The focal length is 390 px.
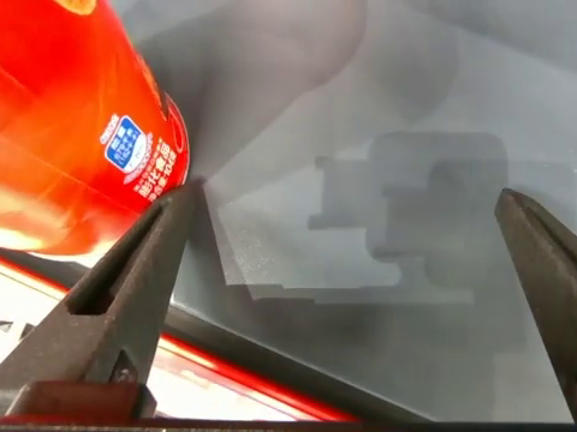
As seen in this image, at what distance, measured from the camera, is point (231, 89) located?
142mm

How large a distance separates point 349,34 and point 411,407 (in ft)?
0.44

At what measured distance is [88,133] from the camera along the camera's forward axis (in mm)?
86

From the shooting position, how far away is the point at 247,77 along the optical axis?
0.471ft

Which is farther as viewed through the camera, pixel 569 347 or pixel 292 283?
pixel 292 283

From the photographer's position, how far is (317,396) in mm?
128

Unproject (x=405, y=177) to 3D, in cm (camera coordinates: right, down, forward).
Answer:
(4.1, -1.4, 13.6)

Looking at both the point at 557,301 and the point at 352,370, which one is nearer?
the point at 557,301

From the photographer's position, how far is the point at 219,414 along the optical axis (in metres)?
0.12

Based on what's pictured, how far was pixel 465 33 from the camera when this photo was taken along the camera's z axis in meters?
0.15

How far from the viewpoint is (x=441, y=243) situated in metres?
0.13

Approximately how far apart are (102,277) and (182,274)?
4.4 cm

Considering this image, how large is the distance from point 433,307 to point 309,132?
0.07 metres

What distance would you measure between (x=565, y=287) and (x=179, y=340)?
0.356 feet

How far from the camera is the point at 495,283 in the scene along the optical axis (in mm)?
128

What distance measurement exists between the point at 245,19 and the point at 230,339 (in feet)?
0.38

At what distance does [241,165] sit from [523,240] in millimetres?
91

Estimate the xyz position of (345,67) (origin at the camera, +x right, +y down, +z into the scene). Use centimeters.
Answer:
(2.1, -5.5, 14.5)

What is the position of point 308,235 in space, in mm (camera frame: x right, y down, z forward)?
(7, 7, 135)

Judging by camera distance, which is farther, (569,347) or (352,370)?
(352,370)

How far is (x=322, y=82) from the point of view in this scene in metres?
0.14
